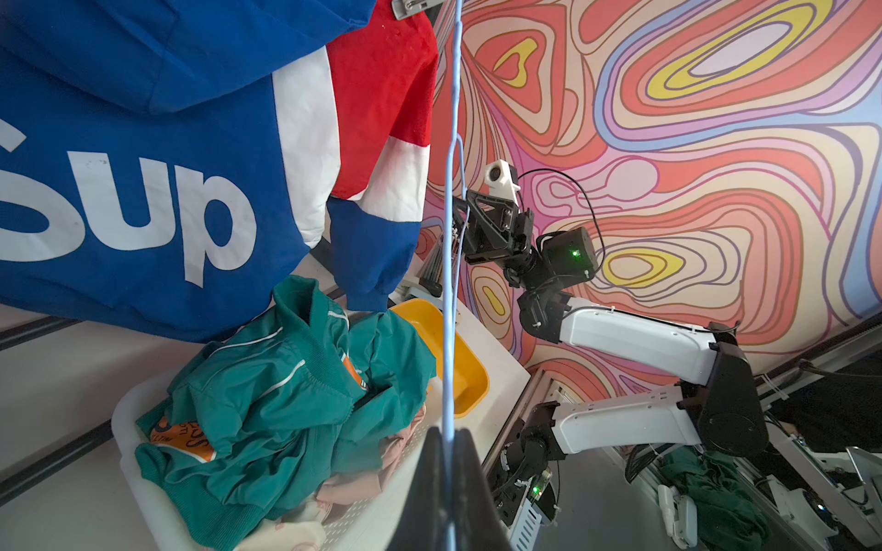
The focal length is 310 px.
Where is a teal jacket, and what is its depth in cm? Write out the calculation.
Pixel: (277, 416)
Edge pixels: (226, 342), (337, 473)
Apparent span = √((337 − 226)² + (473 − 342)²) = 172 px
Real span ≈ 18.5 cm
Distance = focal length × real span / apparent span = 310 × 18.5 / 172 = 33.3 cm
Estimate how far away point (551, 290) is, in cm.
46.5
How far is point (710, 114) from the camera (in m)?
0.557
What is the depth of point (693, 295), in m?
0.638
